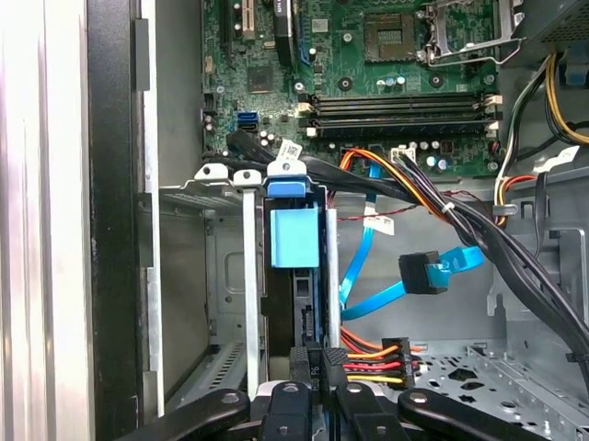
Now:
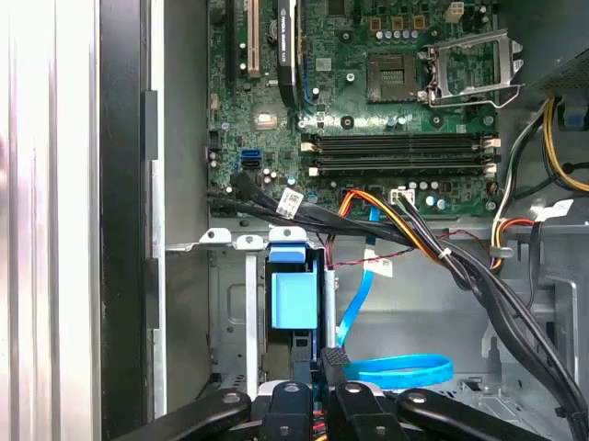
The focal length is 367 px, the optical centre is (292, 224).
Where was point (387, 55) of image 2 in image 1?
[385, 15]
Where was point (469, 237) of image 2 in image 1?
[472, 199]
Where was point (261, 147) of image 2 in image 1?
[258, 110]
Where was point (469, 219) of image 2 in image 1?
[471, 181]
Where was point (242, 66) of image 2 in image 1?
[237, 27]
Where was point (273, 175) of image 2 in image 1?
[270, 137]
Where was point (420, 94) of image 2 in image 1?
[419, 53]
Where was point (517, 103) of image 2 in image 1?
[518, 60]
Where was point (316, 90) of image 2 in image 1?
[312, 50]
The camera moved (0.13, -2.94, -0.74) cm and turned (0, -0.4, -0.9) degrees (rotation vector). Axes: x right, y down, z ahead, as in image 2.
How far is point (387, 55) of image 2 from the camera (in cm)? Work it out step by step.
Match in image 1: (385, 15)
Lens distortion: small
With the camera's turn undone = (385, 15) rotated by (0, 0.4, 0.9) degrees = (391, 16)
Shift in y = 16 - 55 = -39 px
Pixels from centre = 16 - 224 = -208 px
Depth = (focal length * move down - pixels from centre * move ahead) / shift = (367 * (-2.94) - (-208) * (-0.74)) / (-39) = (-1078.98 - 153.92) / (-39) = -1232.9 / (-39) = 31.6 cm
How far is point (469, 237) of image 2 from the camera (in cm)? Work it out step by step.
Match in image 1: (472, 199)
Lens distortion: small
With the camera's turn undone = (472, 199) rotated by (0, 0.4, 0.9) degrees = (476, 202)
Shift in y = 202 - 237 = -35 px
Pixels from centre = 202 - 224 = -22 px
Depth = (focal length * move down - pixels from centre * move ahead) / shift = (367 * (-2.94) - (-22) * (-0.74)) / (-35) = (-1078.98 - 16.28) / (-35) = -1095.26 / (-35) = 31.3 cm
